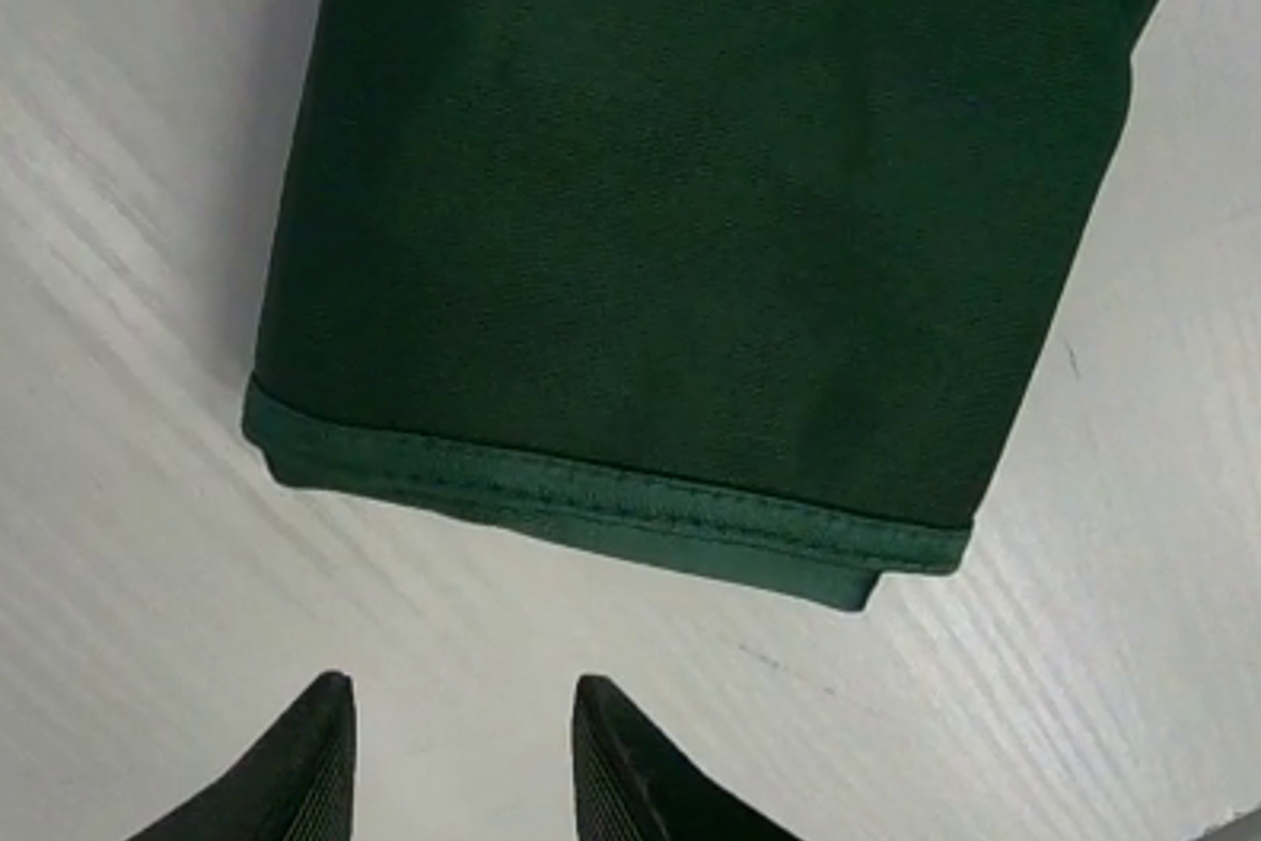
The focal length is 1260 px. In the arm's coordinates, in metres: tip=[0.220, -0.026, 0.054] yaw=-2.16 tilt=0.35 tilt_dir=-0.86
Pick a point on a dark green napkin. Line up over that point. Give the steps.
Dark green napkin: pixel (714, 109)
Where the gripper would land: (431, 524)
Gap right in the image ≈ 0.032 m
Gap up in the image ≈ 0.064 m
Image right, in the arm's axes = (cos(yaw), sin(yaw)) = (cos(-2.16), sin(-2.16)) = (-0.556, -0.831)
Image up, in the arm's axes = (-sin(yaw), cos(yaw)) = (0.831, -0.556)
Move = gap right × image right + gap up × image up = 0.032 × (-0.556, -0.831) + 0.064 × (0.831, -0.556) = (0.035, -0.062) m
Target = tip + move = (0.220, -0.026) + (0.035, -0.062) = (0.255, -0.088) m
Length of the move = √(0.035² + (-0.062)²) = 0.071 m
Lined up to begin with (within 0.02 m)? 0.071 ≥ 0.02, so no
